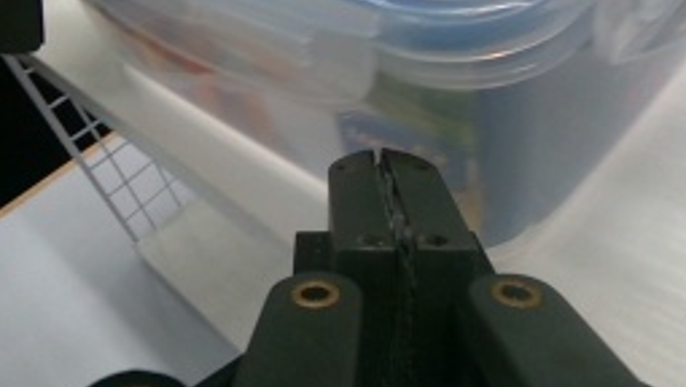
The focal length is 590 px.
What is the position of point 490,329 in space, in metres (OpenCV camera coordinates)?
(0.017, 0.015, 0.067)

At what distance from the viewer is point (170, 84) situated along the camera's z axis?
206 mm

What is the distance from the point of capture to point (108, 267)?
1.421 ft

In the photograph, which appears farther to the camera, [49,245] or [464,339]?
[49,245]

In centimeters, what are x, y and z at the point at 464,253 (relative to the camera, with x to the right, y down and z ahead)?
(1.6, 0.8, 8.0)

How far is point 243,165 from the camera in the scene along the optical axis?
7.14 inches

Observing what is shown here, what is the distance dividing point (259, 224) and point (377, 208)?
7.8cm

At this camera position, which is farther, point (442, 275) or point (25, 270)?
point (25, 270)

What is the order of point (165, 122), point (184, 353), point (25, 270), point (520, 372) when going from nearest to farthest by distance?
point (520, 372) → point (165, 122) → point (184, 353) → point (25, 270)

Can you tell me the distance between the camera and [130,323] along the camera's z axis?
39.5 cm

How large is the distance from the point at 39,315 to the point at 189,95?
298 mm

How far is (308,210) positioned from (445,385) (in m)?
0.087

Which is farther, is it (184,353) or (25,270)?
(25,270)

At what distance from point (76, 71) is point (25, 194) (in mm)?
339

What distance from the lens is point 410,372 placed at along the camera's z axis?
8.3cm

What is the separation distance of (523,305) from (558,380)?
13 millimetres

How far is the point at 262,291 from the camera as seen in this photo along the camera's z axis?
37.3 centimetres

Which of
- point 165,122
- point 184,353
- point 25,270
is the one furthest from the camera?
point 25,270

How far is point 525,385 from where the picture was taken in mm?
58

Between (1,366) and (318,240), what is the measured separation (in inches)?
15.40

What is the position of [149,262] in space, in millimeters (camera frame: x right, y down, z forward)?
(-136, 48, 410)

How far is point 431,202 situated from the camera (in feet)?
0.296

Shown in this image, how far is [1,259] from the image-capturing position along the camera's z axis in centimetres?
46.2
